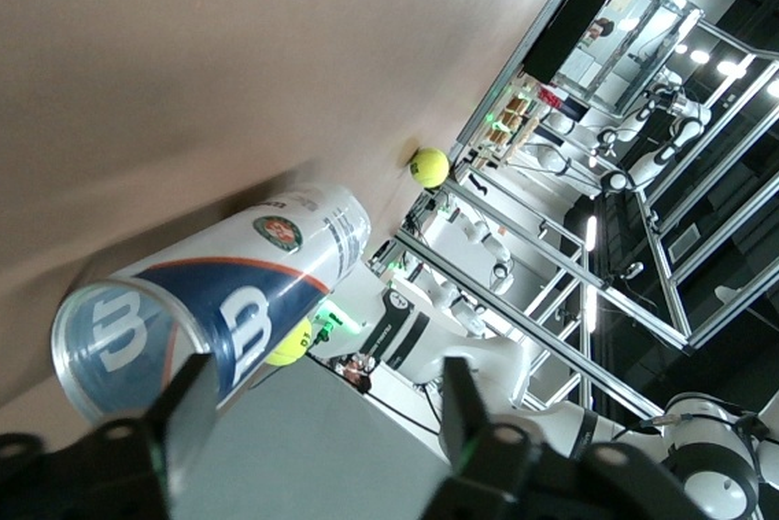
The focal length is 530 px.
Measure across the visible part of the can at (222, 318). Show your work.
True span ≈ 6.6 cm
Edge pixels: (185, 239), (250, 376)
Span in pixels = sqrt((250 - 185)^2 + (376 - 239)^2) = 152 px
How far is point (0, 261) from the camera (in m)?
0.16
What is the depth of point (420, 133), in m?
0.82
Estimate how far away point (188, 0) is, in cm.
16.8
